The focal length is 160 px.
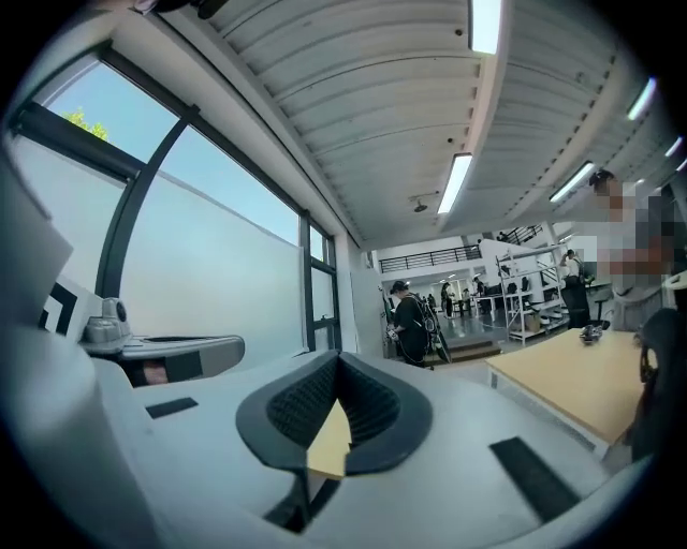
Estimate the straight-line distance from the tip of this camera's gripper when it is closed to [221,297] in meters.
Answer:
1.157

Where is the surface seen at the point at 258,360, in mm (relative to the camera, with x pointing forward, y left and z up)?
(1119, 652, -698)

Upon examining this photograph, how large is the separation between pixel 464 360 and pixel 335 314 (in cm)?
248.8

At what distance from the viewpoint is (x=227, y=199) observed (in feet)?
3.460

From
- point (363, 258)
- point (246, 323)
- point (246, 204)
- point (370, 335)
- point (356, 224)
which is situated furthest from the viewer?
point (363, 258)

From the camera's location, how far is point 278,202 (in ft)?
5.535

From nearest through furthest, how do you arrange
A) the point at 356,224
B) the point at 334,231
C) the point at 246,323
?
1. the point at 246,323
2. the point at 334,231
3. the point at 356,224

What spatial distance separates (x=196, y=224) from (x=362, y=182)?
1.960 m

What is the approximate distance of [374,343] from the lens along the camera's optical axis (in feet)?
7.667

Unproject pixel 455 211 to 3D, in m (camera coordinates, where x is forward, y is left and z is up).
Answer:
(2.700, -2.285, 1.219)

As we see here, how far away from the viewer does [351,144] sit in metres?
1.434

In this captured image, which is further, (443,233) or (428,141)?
(443,233)

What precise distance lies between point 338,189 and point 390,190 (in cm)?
76.8

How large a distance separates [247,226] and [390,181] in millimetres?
1885

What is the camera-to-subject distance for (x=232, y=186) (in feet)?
3.604

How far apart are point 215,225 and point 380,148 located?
5.751 feet

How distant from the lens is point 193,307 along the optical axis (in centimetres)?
75.5

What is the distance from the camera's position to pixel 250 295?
1.184 metres

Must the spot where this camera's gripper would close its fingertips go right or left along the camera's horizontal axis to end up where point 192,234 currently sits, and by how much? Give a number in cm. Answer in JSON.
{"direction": "left", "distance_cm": 91.3}

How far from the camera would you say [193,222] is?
79.6 centimetres

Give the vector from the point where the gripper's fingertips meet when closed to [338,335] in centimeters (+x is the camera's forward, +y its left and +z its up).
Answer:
(244.6, 1.8, -96.1)

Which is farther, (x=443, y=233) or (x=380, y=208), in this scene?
(x=443, y=233)

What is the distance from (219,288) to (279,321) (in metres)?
0.662

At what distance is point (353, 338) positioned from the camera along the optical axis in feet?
8.073

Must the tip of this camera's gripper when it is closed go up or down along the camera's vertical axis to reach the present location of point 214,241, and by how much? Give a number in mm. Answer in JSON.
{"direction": "up", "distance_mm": 268}

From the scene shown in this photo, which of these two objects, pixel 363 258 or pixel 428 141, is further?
pixel 363 258

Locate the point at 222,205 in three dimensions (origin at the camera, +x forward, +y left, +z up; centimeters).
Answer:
(100.8, 87.9, 51.0)
